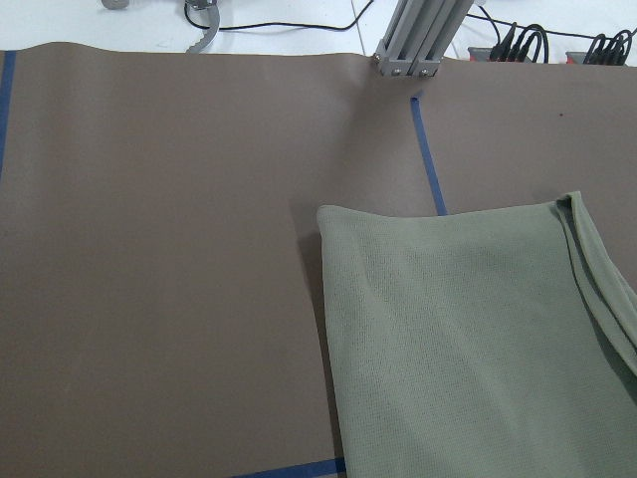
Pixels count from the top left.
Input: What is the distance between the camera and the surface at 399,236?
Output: The surface at 399,236 sits about 43.4 cm away.
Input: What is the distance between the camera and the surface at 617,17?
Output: The surface at 617,17 sits about 83.3 cm away.
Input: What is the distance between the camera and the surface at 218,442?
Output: The surface at 218,442 sits about 33.8 cm away.
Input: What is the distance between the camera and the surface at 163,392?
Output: The surface at 163,392 sits about 34.4 cm away.
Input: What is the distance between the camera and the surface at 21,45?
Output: The surface at 21,45 sits about 56.7 cm away.
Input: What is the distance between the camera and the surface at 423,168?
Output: The surface at 423,168 sits about 47.5 cm away.
